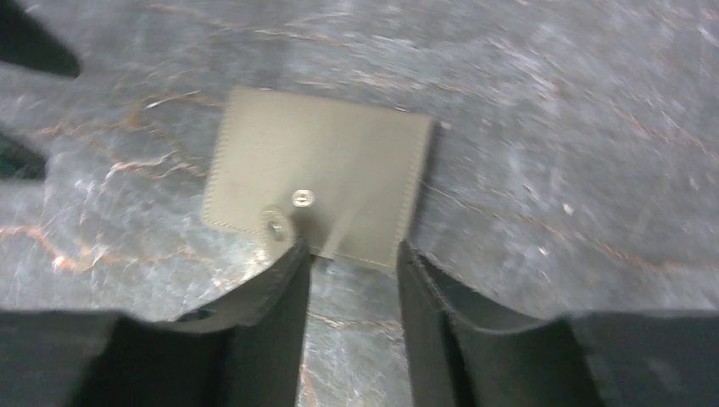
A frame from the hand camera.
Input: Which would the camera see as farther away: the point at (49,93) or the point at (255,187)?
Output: The more distant is the point at (49,93).
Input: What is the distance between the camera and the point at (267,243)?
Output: It's about 18.6 cm away.
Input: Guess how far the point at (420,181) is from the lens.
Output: That's 18.8 cm.
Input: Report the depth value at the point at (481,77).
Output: It's roughly 18.8 cm from the lens.
